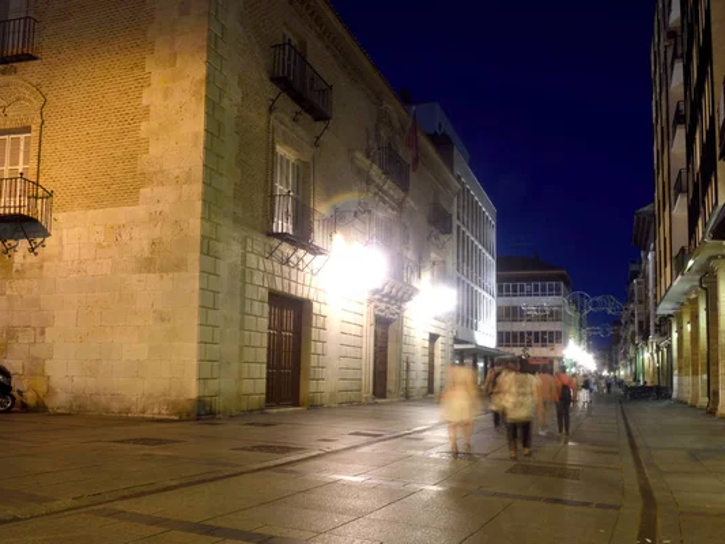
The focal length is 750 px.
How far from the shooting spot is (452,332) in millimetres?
42120

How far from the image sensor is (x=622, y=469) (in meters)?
11.0

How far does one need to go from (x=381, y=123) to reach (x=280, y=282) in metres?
11.6

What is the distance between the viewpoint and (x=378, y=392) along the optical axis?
30.7 meters

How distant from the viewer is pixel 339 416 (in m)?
19.8

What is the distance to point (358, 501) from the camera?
7.62 metres

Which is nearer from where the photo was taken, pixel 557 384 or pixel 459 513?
pixel 459 513

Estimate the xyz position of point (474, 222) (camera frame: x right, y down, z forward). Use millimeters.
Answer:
(7762, -3455, 51962)

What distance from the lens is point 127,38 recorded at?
17958 mm

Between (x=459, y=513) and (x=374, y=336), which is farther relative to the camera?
(x=374, y=336)

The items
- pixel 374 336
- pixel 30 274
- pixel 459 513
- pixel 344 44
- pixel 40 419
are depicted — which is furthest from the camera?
pixel 374 336

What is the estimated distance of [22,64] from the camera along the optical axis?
62.6 feet

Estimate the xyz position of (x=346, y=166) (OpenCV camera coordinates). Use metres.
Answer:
(-0.57, -3.70, 26.20)

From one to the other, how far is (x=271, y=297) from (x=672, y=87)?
23895 mm

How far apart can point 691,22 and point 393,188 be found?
12.7 metres

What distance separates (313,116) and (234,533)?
18382 millimetres

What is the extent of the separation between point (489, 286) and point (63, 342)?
1732 inches

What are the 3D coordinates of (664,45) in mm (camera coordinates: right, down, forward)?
(15493, -11620, 38298)

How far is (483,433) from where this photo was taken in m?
16.8

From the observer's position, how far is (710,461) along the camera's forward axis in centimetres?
1179

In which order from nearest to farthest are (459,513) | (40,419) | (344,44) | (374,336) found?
1. (459,513)
2. (40,419)
3. (344,44)
4. (374,336)

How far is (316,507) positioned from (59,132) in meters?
14.4

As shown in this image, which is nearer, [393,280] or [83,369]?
[83,369]
